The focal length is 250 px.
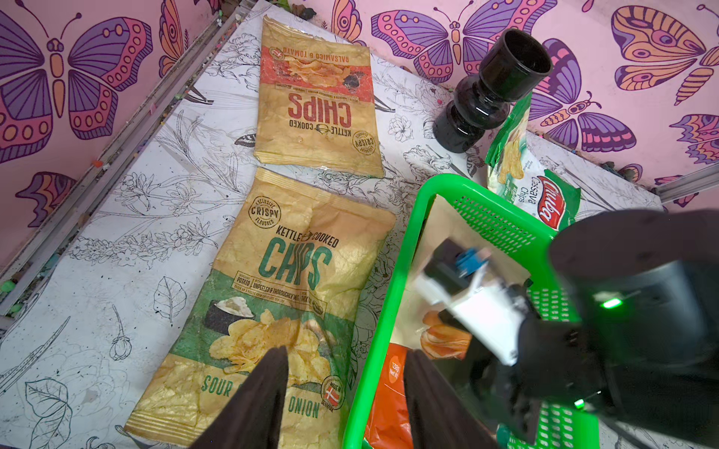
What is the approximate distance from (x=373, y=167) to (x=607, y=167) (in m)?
0.684

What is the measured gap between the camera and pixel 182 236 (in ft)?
1.053

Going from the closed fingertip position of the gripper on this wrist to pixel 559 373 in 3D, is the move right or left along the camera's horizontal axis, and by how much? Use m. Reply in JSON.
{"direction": "right", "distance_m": 0.132}

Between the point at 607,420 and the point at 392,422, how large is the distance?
0.623 feet

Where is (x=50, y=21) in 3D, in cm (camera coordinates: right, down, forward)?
(-31.4, -19.7, 26.5)

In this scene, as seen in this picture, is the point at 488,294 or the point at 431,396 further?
the point at 488,294

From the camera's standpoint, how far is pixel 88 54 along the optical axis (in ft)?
1.017

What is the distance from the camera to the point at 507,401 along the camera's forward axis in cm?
18.1

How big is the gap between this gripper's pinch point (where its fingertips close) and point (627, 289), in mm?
123

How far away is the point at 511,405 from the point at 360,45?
59.8 centimetres

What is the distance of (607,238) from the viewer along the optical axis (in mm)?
129

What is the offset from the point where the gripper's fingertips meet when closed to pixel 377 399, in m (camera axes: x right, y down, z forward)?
(0.031, 0.131, 0.176)

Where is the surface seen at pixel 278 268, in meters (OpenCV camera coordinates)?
(-0.091, 0.060, 0.332)

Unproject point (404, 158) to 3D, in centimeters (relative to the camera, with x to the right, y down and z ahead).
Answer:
(10.5, -10.8, 47.3)

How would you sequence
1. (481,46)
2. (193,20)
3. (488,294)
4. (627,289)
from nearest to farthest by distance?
(627,289) < (488,294) < (193,20) < (481,46)

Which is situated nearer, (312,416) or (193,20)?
(312,416)

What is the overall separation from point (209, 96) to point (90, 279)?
0.287m

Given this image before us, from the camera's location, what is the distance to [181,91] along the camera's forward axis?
1.319 ft

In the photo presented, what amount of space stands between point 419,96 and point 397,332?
468mm

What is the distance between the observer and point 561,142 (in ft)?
2.143

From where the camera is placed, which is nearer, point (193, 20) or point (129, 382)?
point (129, 382)

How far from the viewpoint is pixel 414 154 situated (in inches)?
19.06

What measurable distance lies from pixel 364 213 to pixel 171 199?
0.839 feet

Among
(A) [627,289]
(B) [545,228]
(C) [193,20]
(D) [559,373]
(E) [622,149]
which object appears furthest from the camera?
(E) [622,149]

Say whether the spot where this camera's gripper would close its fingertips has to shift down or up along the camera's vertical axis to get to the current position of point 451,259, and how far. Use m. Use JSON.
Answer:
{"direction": "up", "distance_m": 0.021}

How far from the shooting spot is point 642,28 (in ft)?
1.462

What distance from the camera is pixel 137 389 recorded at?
0.257 metres
